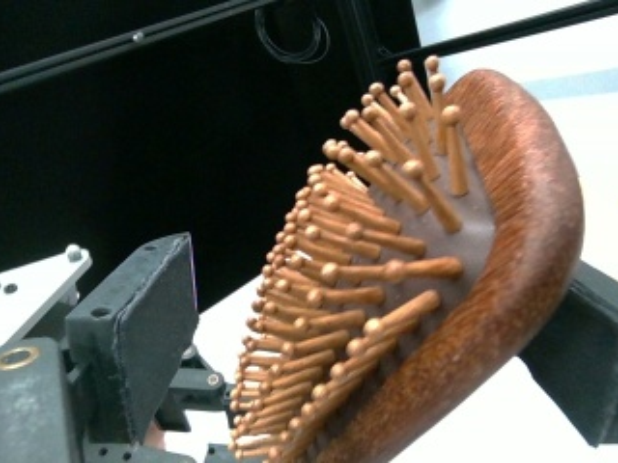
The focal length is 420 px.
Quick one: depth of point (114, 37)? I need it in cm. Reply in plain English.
From the viewpoint of this photo, point (114, 37) is 107.3 centimeters away.
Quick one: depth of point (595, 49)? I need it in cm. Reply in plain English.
From the viewpoint of this photo, point (595, 49) is 119.4 centimeters away.
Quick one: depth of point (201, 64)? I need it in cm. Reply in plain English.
From the viewpoint of this photo, point (201, 64) is 125.6 centimeters away.
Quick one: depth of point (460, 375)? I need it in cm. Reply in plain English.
From the viewpoint of this photo, point (460, 375) is 6.4 centimeters away.
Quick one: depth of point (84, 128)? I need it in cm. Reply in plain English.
From the viewpoint of this photo, point (84, 128) is 109.6 centimeters away.
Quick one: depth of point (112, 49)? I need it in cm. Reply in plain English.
From the viewpoint of this photo, point (112, 49) is 106.7 centimeters away.
